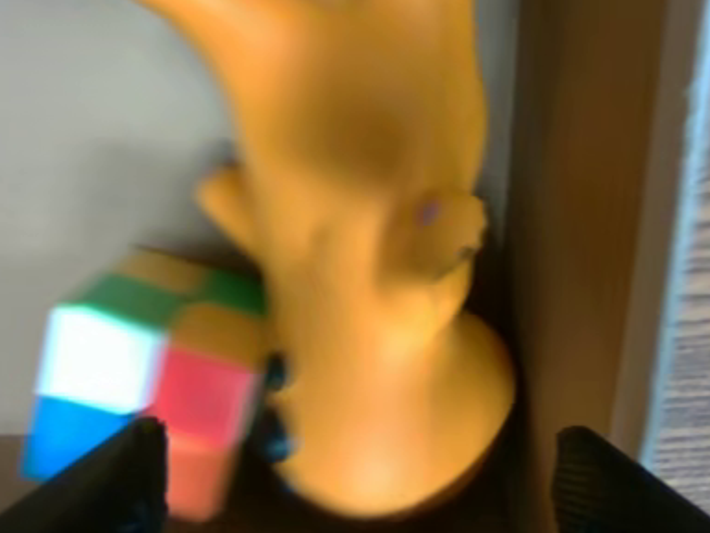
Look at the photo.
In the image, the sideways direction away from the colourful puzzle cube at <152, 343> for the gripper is right.
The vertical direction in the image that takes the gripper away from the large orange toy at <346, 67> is down.
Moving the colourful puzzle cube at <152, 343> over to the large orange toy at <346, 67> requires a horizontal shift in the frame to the right.
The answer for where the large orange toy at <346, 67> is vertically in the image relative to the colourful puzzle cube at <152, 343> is up.
